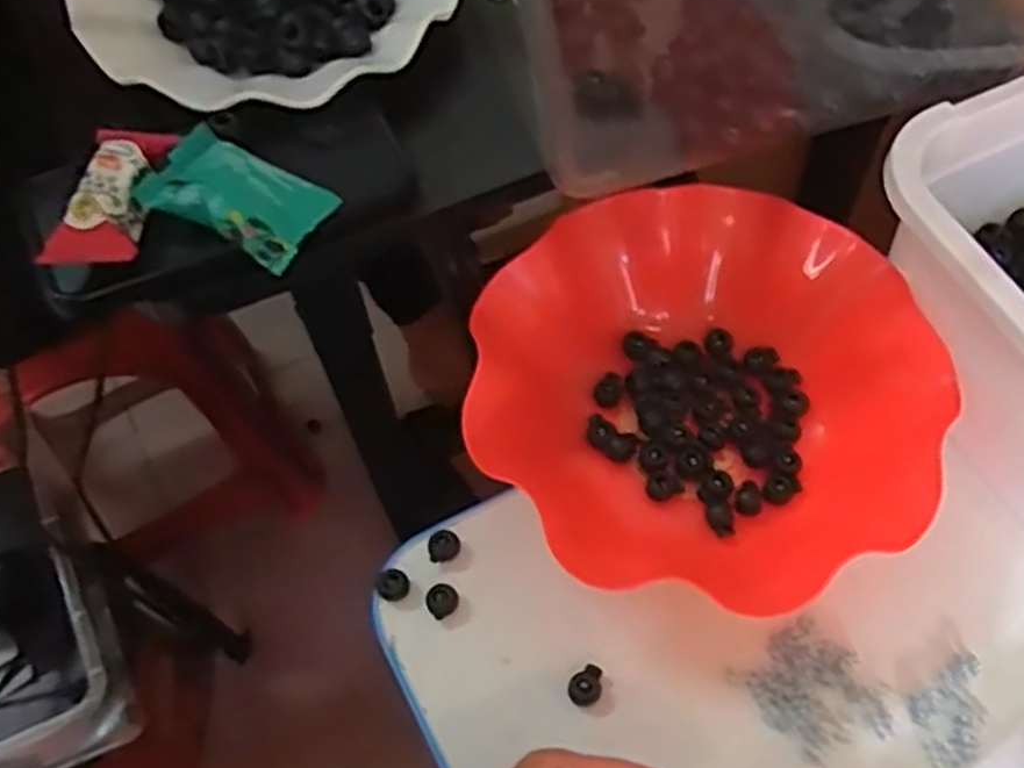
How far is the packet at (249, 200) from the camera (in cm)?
38.6
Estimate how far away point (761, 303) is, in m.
0.42
